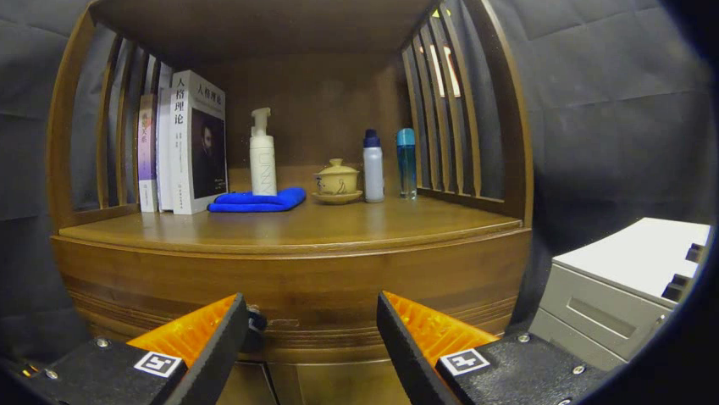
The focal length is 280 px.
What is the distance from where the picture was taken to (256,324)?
0.696 ft

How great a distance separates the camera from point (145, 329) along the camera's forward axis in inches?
8.05

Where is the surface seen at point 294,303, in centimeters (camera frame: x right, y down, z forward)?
(-5.4, 10.4, 22.7)

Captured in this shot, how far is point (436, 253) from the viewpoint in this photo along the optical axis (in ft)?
0.777

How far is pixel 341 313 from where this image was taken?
23.4 cm

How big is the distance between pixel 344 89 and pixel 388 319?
0.543 metres

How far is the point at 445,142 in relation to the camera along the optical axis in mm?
423

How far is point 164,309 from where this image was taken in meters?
0.212

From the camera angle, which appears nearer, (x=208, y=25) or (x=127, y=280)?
(x=127, y=280)

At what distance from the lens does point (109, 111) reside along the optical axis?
28.2 centimetres

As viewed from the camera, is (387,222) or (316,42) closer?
(387,222)

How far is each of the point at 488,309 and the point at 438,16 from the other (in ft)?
1.527

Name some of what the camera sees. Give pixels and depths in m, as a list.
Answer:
- countertop [285, 227]: 0.298 m
- small dark knob [256, 322]: 0.212 m

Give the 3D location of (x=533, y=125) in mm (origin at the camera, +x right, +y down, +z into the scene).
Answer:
(721, -325, 924)

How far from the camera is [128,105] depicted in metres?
0.322

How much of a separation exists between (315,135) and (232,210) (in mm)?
262

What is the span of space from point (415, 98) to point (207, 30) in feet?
1.429
